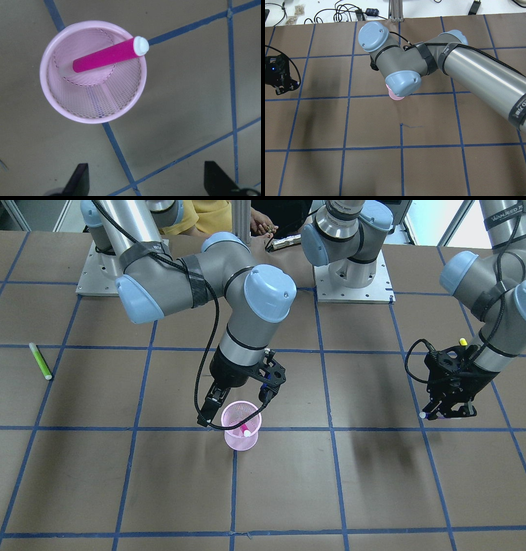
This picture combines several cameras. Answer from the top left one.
Lining up the fingers on the cup at [57, 104] means moving them 2.9 inches to the left and 2.0 inches up.
In camera coordinates, the cup at [57, 104] has a depth of 6.3 inches.
